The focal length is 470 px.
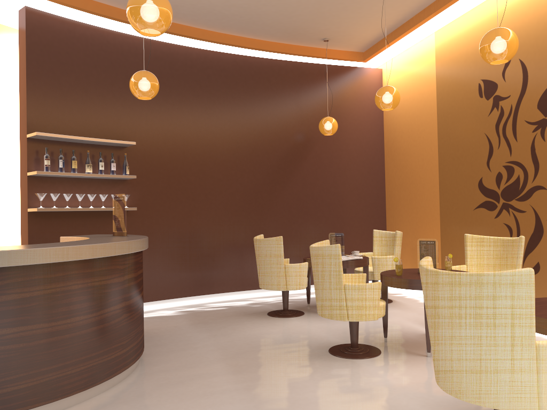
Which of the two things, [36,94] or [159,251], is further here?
[159,251]

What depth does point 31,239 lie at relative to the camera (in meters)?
5.55

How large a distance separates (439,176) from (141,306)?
15.2 ft

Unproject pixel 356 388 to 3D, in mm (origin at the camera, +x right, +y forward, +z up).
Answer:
(602, 3453, -1338)

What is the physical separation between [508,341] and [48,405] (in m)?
2.79

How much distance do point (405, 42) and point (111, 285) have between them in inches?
230

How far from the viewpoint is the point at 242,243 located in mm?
7370

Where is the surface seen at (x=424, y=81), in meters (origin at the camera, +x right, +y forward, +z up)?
(2.28, 7.12, 1.85)

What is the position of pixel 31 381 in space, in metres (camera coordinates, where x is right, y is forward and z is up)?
(-1.53, 2.99, -1.12)

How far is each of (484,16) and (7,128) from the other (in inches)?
244

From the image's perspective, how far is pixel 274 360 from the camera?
13.7 ft

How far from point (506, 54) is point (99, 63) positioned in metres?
4.85

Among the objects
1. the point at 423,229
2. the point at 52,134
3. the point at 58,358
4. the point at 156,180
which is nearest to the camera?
the point at 58,358

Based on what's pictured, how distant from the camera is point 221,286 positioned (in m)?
7.19

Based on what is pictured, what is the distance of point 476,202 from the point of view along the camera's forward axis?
6081 millimetres

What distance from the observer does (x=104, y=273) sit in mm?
3481

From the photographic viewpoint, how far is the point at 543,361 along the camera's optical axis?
2143mm

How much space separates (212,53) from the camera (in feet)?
23.7

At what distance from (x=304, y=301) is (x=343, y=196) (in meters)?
2.06

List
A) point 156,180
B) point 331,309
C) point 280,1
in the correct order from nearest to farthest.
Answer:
point 331,309 → point 280,1 → point 156,180

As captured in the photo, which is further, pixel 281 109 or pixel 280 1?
pixel 281 109

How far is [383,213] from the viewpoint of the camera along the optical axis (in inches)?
325

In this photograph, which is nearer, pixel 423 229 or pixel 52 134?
pixel 52 134
